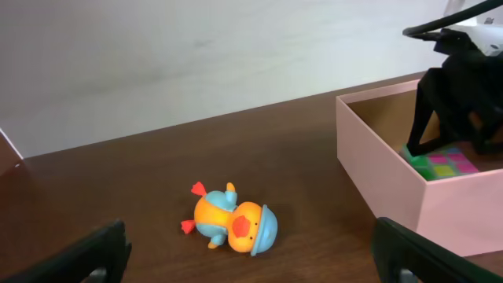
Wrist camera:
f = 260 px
Should a person facing the camera turn left to look at the box located at column 448, row 208?
yes
To lose sight of the box located at column 448, row 208 as quickly as possible by panning, which way should the camera go, left or right?
left
